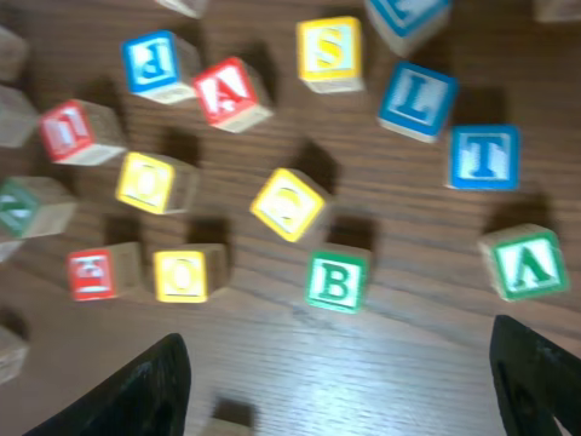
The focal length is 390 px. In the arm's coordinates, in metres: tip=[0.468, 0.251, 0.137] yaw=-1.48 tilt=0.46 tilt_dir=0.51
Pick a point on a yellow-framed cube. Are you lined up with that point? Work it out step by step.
Yellow-framed cube: pixel (329, 35)
Where the gripper would land: (376, 273)
Gap right in the image ≈ -0.021 m
Gap up in the image ≈ 0.125 m
Image right, in the arm's axes = (cos(yaw), sin(yaw)) = (cos(-1.48), sin(-1.48)) = (0.091, -0.996)
Image up, in the arm's axes = (-sin(yaw), cos(yaw)) = (0.996, 0.091)
Move = gap right × image right + gap up × image up = -0.021 × (0.091, -0.996) + 0.125 × (0.996, 0.091) = (0.123, 0.032) m
Target = tip + move = (0.468, 0.251) + (0.123, 0.032) = (0.591, 0.283) m
Distance to move = √(0.123² + 0.032²) = 0.127 m
Lined up (within 0.02 m)? 0.127 ≥ 0.02, so no
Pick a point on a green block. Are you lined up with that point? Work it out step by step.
Green block: pixel (338, 267)
Where the gripper would land: (376, 273)
Gap right in the image ≈ -0.017 m
Gap up in the image ≈ 0.008 m
Image right, in the arm's axes = (cos(yaw), sin(yaw)) = (cos(-1.48), sin(-1.48)) = (0.091, -0.996)
Image up, in the arm's axes = (-sin(yaw), cos(yaw)) = (0.996, 0.091)
Move = gap right × image right + gap up × image up = -0.017 × (0.091, -0.996) + 0.008 × (0.996, 0.091) = (0.006, 0.018) m
Target = tip + move = (0.468, 0.251) + (0.006, 0.018) = (0.474, 0.269) m
Distance to move = √(0.006² + 0.018²) = 0.019 m
Lined up (within 0.02 m)? 0.019 < 0.02, so yes
